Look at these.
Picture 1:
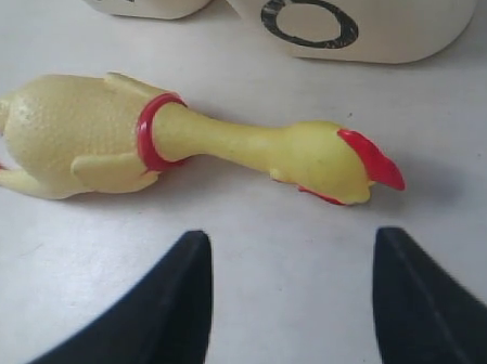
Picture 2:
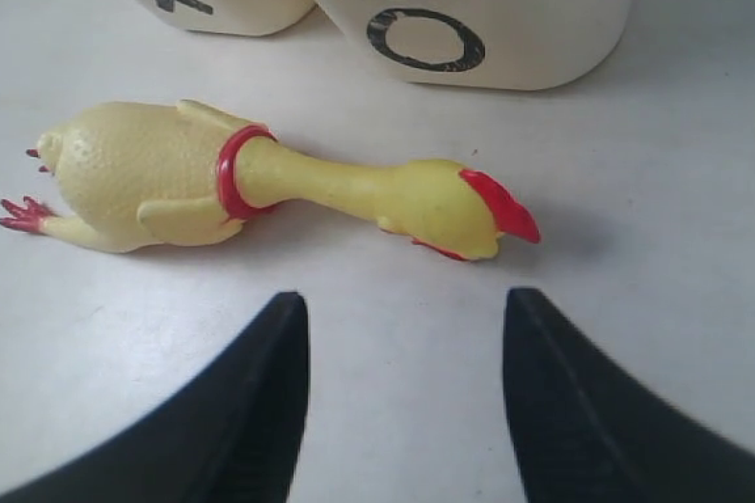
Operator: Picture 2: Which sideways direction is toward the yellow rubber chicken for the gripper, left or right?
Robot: left
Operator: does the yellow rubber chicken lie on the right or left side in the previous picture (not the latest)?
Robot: left
